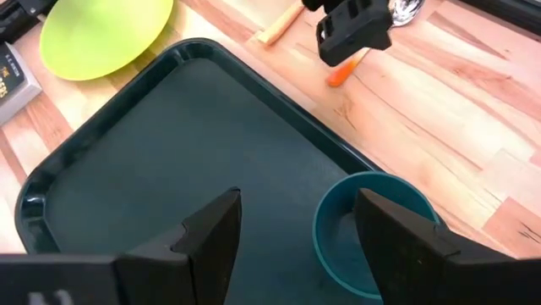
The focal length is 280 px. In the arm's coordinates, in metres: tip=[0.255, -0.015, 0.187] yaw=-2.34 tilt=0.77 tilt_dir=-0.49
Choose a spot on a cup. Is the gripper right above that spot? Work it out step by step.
Cup: at (339, 230)
Spot straight below the gripper: (327, 234)
Gap right in the image ~ 0.007 m
Gap up in the image ~ 0.008 m
Image right, in the arm's axes = (cos(yaw), sin(yaw)) = (cos(-2.34), sin(-2.34)) = (-0.696, -0.718)
Image up, in the arm's axes = (-sin(yaw), cos(yaw)) = (0.718, -0.696)
Move = gap right * image right + gap up * image up = 0.007 * (-0.696, -0.718) + 0.008 * (0.718, -0.696) = (0.001, -0.011) m
Goal = tip + move = (0.255, -0.015) + (0.001, -0.011) = (0.256, -0.026) m
Length of the move = sqrt(0.001**2 + (-0.011)**2) = 0.011 m
Lined up (within 0.02 m)? 0.011 < 0.02, so yes
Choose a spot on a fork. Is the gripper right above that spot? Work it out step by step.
Fork: at (277, 24)
Spot straight below the gripper: (327, 234)
Gap right in the image ~ -0.057 m
Gap up in the image ~ 0.302 m
Image right, in the arm's axes = (cos(yaw), sin(yaw)) = (cos(-2.34), sin(-2.34)) = (-0.696, -0.718)
Image up, in the arm's axes = (-sin(yaw), cos(yaw)) = (0.718, -0.696)
Move = gap right * image right + gap up * image up = -0.057 * (-0.696, -0.718) + 0.302 * (0.718, -0.696) = (0.257, -0.169) m
Goal = tip + move = (0.255, -0.015) + (0.257, -0.169) = (0.512, -0.184) m
Length of the move = sqrt(0.257**2 + (-0.169)**2) = 0.308 m
Lined up (within 0.02 m)? 0.308 >= 0.02, so no
